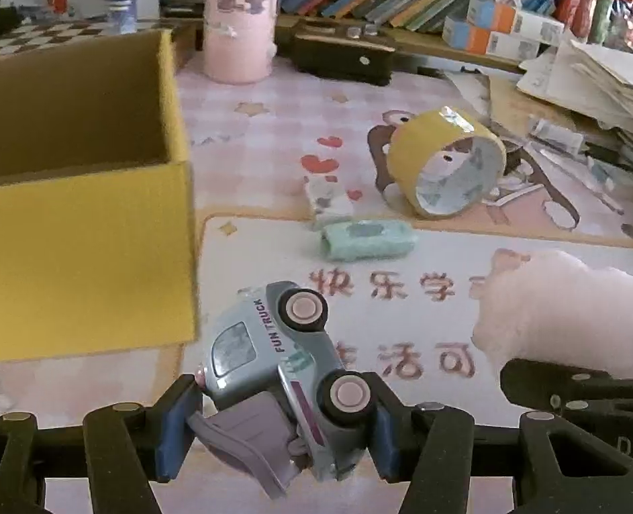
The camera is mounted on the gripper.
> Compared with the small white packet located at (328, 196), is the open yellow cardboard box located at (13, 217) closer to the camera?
Yes
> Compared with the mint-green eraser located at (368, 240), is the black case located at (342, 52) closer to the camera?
No
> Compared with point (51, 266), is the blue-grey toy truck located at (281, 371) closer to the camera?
Yes
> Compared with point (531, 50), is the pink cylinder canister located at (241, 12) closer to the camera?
Yes
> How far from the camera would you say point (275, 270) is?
331 mm
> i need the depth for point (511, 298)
198 mm
